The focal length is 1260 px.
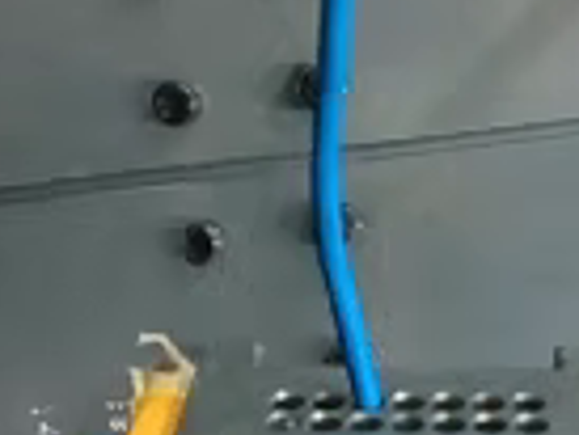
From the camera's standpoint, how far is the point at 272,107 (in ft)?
0.924

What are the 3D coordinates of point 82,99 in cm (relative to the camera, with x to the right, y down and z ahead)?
(-4.6, -2.6, 29.4)

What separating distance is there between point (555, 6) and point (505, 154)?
0.032m

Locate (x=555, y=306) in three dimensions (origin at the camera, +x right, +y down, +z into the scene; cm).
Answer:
(5.8, 1.9, 27.1)

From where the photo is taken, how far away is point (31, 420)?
31.2 centimetres

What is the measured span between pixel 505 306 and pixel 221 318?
0.066 metres

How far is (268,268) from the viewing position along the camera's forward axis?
0.288m

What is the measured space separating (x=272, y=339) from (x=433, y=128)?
0.201 feet

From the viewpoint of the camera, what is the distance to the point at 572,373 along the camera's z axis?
0.121 meters

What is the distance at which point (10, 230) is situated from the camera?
305 mm

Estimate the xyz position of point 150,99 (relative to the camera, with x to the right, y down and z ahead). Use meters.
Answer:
(-0.031, -0.026, 0.289)

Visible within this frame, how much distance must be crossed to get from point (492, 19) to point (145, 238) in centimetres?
9.3

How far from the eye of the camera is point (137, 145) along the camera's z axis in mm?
292

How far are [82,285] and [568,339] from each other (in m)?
0.114

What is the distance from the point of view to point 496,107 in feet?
0.880

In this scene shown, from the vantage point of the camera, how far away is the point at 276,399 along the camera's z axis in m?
0.119

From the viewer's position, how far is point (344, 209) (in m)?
0.280

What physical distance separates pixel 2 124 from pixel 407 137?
0.094 meters
